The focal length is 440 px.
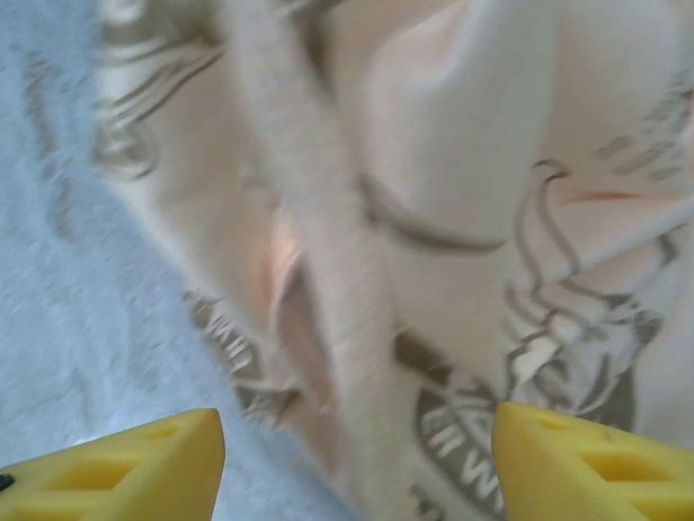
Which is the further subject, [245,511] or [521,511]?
[245,511]

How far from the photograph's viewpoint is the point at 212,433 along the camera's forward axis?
0.292ft

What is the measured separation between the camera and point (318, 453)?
15.6 centimetres

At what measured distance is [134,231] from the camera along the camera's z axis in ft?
0.646

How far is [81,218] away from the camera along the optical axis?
7.94 inches

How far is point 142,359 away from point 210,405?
3.5cm

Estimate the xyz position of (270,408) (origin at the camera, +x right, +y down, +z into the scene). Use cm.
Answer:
(-2.7, 5.2, 15.4)

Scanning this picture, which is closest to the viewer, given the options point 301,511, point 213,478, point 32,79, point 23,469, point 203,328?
point 23,469

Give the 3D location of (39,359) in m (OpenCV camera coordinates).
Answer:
(-0.125, 0.040, 0.179)

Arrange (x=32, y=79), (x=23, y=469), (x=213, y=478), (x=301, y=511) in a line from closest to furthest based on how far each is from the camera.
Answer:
(x=23, y=469)
(x=213, y=478)
(x=301, y=511)
(x=32, y=79)

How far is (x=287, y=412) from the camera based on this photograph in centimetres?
15.3

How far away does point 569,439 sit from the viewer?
0.238 feet

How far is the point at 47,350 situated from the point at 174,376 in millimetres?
56

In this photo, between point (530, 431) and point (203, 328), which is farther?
point (203, 328)

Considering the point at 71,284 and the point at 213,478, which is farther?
the point at 71,284

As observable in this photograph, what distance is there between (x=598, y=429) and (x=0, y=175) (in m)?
0.263

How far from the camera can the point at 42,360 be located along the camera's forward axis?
0.587 ft

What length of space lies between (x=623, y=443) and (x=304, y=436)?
111 mm

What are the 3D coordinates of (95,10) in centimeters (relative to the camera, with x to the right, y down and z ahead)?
(-14.3, -14.2, 25.0)

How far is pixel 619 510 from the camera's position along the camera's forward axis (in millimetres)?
54

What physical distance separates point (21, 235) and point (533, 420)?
223 millimetres

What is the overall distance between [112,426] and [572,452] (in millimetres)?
163

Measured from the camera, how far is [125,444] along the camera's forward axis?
0.244 ft
